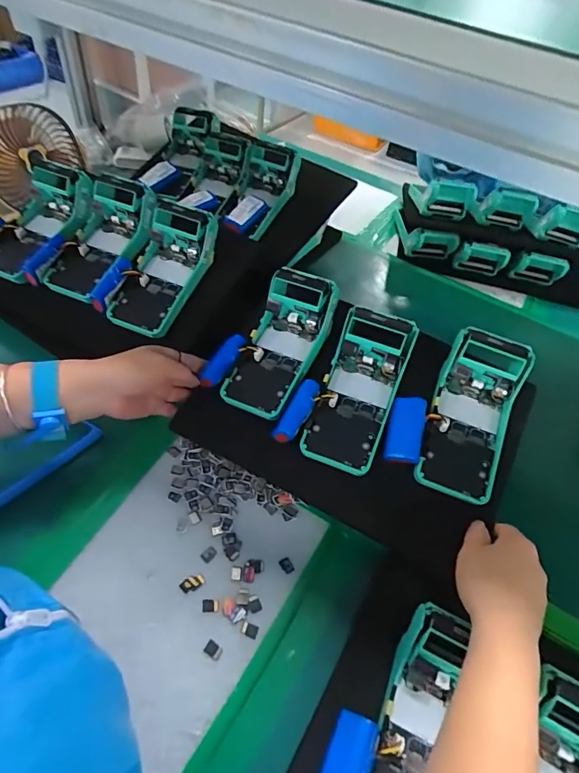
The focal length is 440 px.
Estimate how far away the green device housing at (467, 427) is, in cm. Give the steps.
Endpoints: (496, 334), (445, 494)
True span ≈ 17.3 cm
Span in the image = √((496 − 445)² + (494 − 334)²) = 168 px
Distance from the camera = focal length × true span ÷ span in the image = 440 × 17.3 ÷ 168 = 45.3 cm
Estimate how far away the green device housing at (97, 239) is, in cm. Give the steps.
Endpoints: (136, 181), (69, 297)
True span ≈ 16.9 cm
Span in the image = √((136 − 69)² + (297 − 181)²) = 134 px
Distance from the camera = focal length × true span ÷ span in the image = 440 × 16.9 ÷ 134 = 55.5 cm
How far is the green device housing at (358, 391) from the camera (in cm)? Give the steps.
Endpoints: (384, 314), (329, 466)
True span ≈ 17.2 cm
Span in the image = √((384 − 329)² + (466 − 314)²) = 162 px
Distance from the camera = focal length × true span ÷ span in the image = 440 × 17.2 ÷ 162 = 46.7 cm
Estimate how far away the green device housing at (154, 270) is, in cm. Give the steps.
Endpoints: (197, 209), (128, 329)
True span ≈ 16.9 cm
Span in the image = √((197 − 128)² + (329 − 209)²) = 138 px
Distance from the camera = focal length × true span ÷ span in the image = 440 × 16.9 ÷ 138 = 53.9 cm
